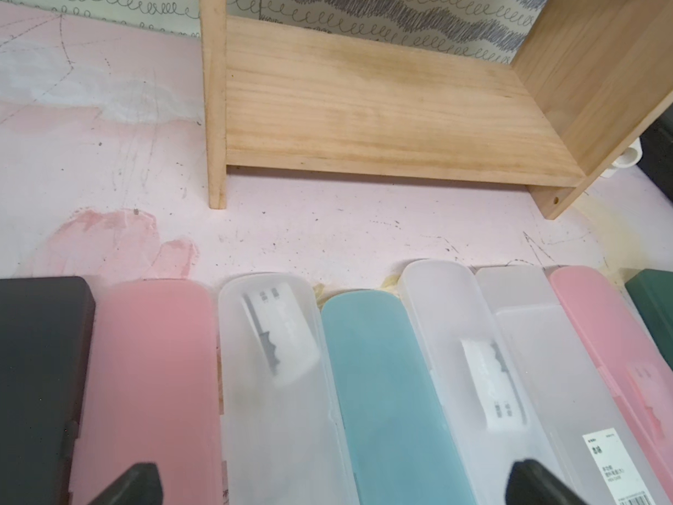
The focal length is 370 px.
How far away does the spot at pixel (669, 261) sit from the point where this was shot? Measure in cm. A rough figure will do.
47
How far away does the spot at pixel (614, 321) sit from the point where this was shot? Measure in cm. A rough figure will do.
37
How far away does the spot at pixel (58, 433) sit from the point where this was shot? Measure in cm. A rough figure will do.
19
